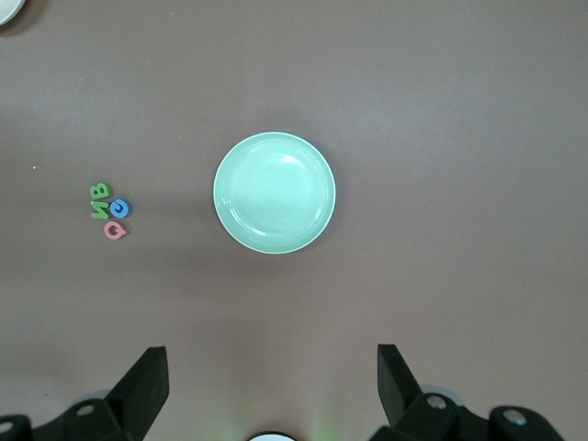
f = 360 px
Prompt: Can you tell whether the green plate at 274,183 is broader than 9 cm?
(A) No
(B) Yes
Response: B

